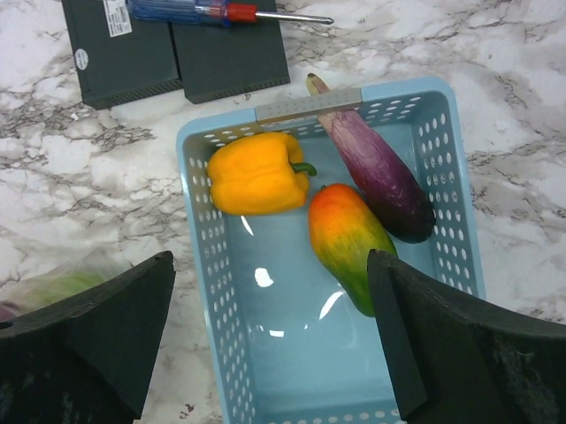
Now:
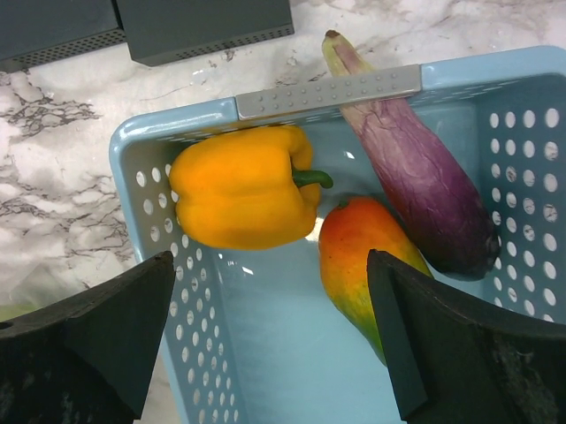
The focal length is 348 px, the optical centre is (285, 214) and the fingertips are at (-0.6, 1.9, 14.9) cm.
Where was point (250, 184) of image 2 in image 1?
[261, 167]
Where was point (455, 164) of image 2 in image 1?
[391, 151]
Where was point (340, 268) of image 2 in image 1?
[322, 226]
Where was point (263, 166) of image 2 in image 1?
[270, 155]
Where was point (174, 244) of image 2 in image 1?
[208, 213]
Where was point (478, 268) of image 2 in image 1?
[419, 229]
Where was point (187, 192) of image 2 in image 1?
[220, 174]
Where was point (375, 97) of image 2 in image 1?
[335, 106]
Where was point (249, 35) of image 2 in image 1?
[261, 82]
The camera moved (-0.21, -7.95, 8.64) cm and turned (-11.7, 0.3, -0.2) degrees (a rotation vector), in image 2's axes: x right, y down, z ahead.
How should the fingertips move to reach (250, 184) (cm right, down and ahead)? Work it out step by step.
Match in image 1: (261, 167)
Lens distortion: small
Without the rotation = (261, 167) rotated by (11.7, -0.3, 0.2) degrees = (258, 91)
Disparity in y = 91 − 184 = -93 px
Pixels from centre = 91 − 214 = -123 px
Depth = (focal length × move down − pixels from centre × move ahead) / disparity = (348 × (-7.95) − (-123) × 8.64) / (-93) = (-2766.6 − (-1062.72)) / (-93) = -1703.88 / (-93) = 18.3 cm
Right of the camera = (x − centre x) × depth / focal length = (250 − 285) × 18.3 / 348 = -1.8 cm
Down from the camera = (y − centre y) × depth / focal length = (184 − 214) × 18.3 / 348 = -1.6 cm
From the fingertips = (right, down, depth) − fingertips = (-1.8, -1.6, 18.3) − (-0.6, 1.9, 14.9) = (-1.2, -3.5, 3.4) cm
Would closing now pinch that exact spot? no
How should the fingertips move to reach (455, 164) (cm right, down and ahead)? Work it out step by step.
Match in image 1: (391, 151)
Lens distortion: small
Without the rotation = (391, 151) rotated by (11.7, -0.3, 0.2) degrees = (396, 74)
Disparity in y = 74 − 164 = -90 px
Pixels from centre = 74 − 214 = -140 px
Depth = (focal length × move down − pixels from centre × move ahead) / disparity = (348 × (-7.95) − (-140) × 8.64) / (-90) = (-2766.6 − (-1209.6)) / (-90) = -1557 / (-90) = 17.3 cm
Right of the camera = (x − centre x) × depth / focal length = (455 − 285) × 17.3 / 348 = 8.5 cm
Down from the camera = (y − centre y) × depth / focal length = (164 − 214) × 17.3 / 348 = -2.5 cm
From the fingertips = (right, down, depth) − fingertips = (8.5, -2.5, 17.3) − (-0.6, 1.9, 14.9) = (9.1, -4.4, 2.4) cm
Would closing now pinch that exact spot? no
